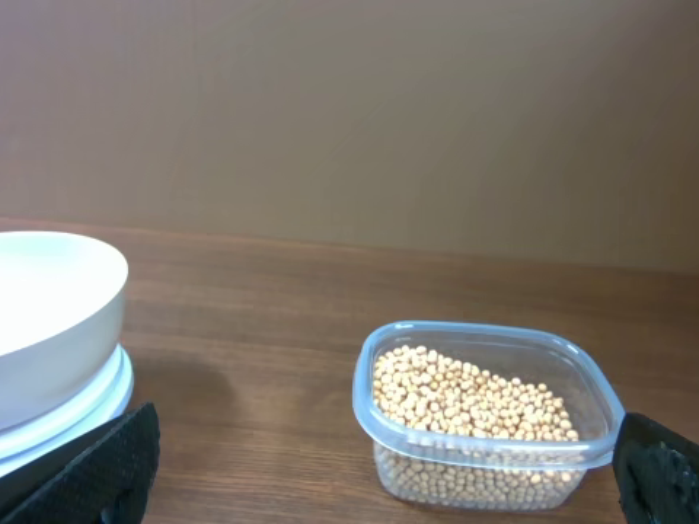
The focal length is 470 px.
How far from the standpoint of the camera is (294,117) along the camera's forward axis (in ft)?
1.874

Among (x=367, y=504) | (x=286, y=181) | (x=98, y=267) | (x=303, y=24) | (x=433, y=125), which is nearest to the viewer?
(x=367, y=504)

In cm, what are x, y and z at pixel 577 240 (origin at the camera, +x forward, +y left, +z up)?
(61.0, -30.7, 2.8)

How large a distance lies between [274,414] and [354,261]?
0.274 metres

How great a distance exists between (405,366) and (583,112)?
1.355 ft

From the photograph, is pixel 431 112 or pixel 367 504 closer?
pixel 367 504

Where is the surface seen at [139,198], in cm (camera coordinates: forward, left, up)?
(63.3, 27.0, 8.2)

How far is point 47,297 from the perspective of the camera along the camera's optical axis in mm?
375

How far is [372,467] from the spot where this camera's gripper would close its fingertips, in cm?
24.2

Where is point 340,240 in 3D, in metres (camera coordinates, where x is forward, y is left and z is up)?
(0.638, 0.011, 0.028)

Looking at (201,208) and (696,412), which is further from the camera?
(201,208)

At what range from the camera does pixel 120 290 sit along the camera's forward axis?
305mm

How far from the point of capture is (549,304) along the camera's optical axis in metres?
0.521

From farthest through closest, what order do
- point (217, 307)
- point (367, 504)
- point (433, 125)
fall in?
point (433, 125) > point (217, 307) > point (367, 504)

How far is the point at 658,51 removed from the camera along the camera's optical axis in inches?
19.75

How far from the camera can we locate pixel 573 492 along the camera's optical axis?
297 mm

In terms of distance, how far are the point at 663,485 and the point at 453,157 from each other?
53.4 centimetres

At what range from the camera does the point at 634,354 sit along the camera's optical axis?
0.440m

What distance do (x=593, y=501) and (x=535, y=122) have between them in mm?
417

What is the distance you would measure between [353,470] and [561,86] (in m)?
0.473

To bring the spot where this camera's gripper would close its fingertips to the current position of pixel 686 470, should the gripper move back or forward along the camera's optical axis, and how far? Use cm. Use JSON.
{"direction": "back", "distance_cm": 2.6}

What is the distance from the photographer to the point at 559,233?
1.995ft

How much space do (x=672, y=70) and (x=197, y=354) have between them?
1.934 feet

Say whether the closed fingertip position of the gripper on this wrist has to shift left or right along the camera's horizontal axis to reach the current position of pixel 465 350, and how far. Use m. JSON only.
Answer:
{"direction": "right", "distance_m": 0.077}

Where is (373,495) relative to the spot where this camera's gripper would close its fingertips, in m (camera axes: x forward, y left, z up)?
(0.200, -0.008, -0.112)

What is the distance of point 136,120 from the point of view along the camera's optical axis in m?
0.588
